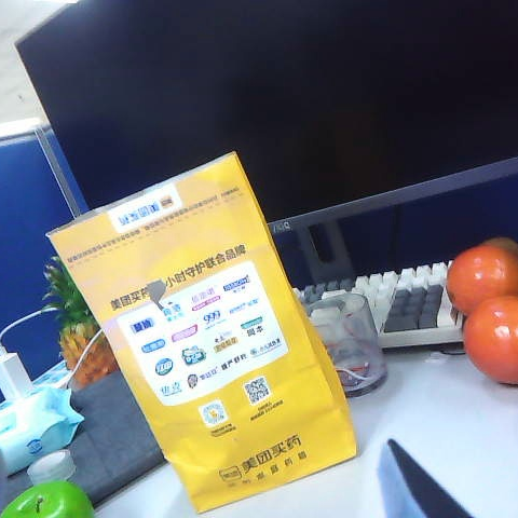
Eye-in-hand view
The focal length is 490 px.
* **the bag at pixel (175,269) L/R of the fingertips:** left
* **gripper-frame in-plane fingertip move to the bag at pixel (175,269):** 45 mm left and 124 mm down
